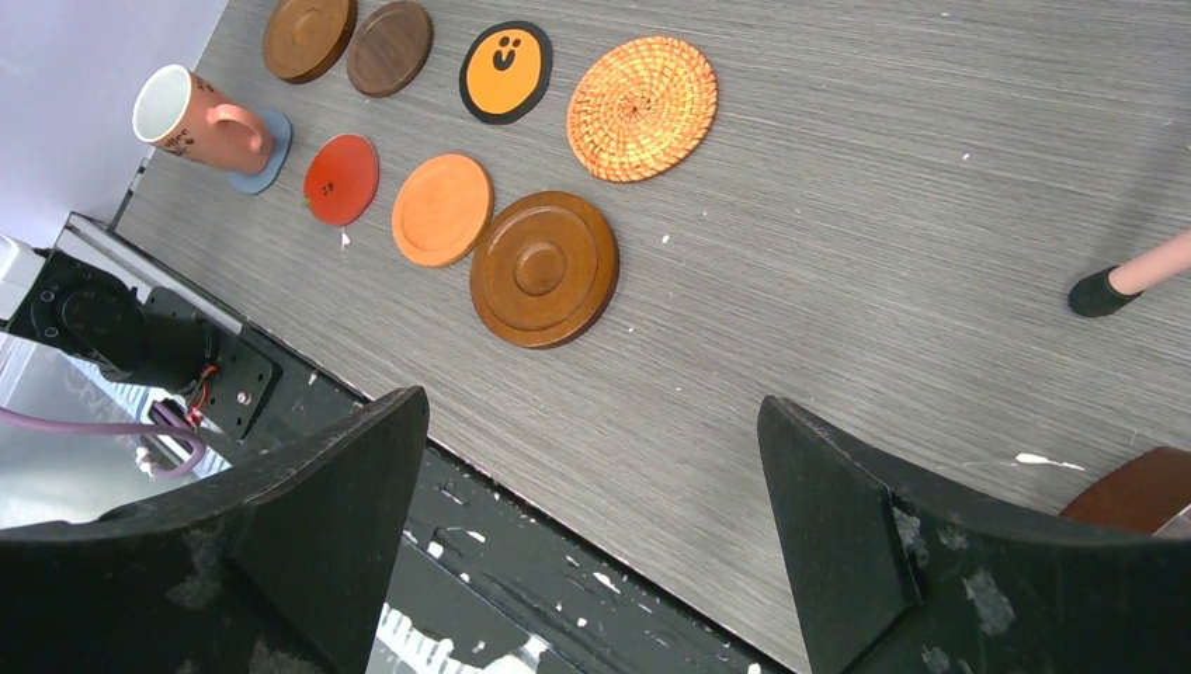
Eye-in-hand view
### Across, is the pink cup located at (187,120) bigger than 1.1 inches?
yes

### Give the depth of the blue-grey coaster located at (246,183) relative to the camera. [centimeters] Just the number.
56.4

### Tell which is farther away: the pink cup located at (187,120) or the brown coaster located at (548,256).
pink cup

